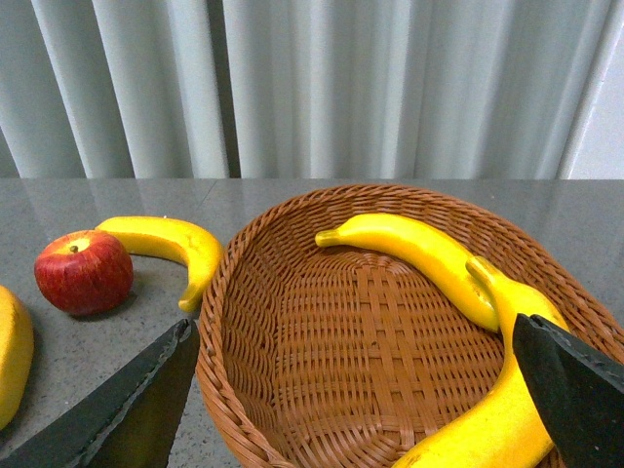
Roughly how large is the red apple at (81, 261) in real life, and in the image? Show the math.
Physical size ≈ 7.4 cm
Edge pixels: (74, 232), (94, 313)
Size in pixels = sqrt((94 - 74)^2 + (313 - 232)^2) = 83 px
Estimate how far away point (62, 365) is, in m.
0.297
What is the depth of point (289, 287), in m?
0.360
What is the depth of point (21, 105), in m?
0.600
